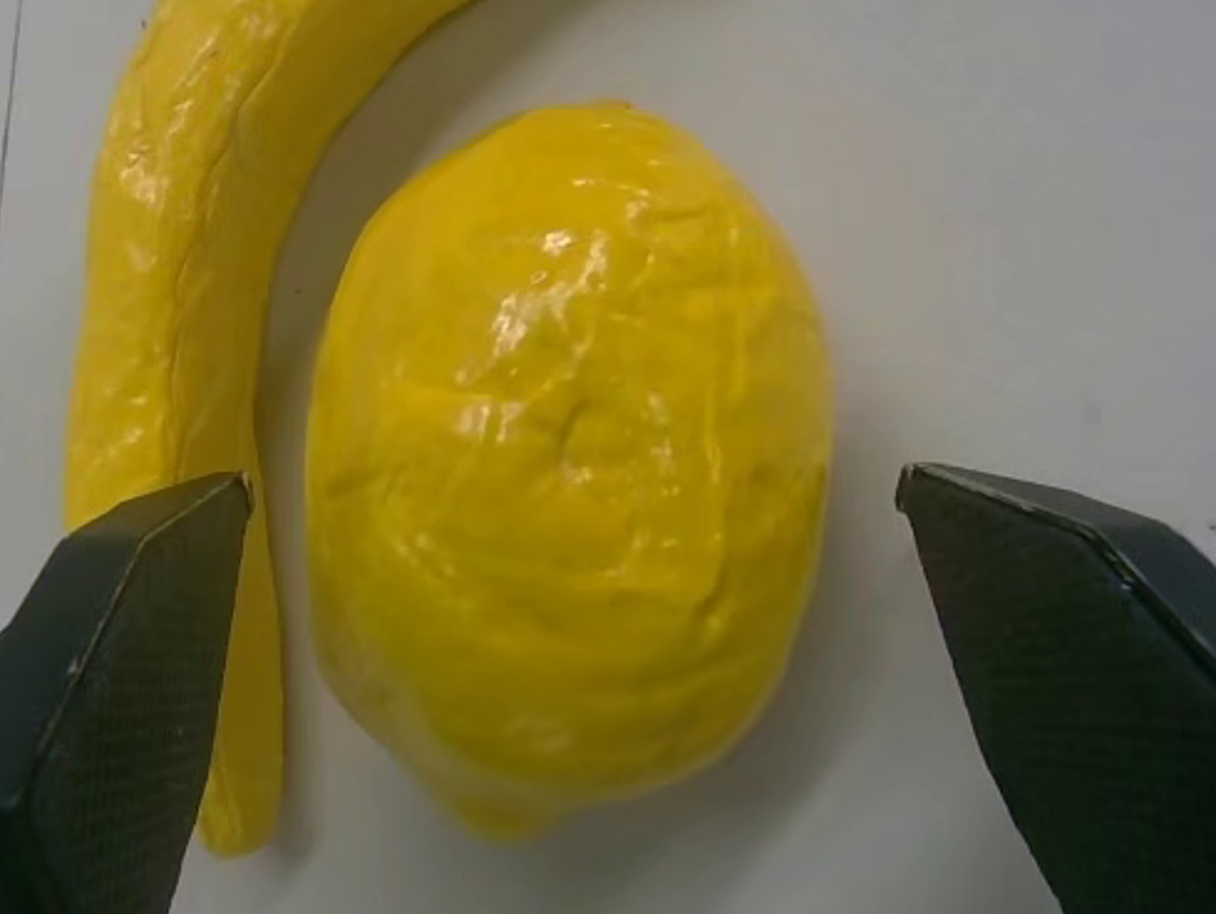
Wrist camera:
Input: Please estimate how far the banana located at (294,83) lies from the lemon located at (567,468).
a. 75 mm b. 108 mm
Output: a.
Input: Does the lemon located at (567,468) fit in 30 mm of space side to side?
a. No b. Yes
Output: a.
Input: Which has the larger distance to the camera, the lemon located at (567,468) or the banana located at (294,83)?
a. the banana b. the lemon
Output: a.
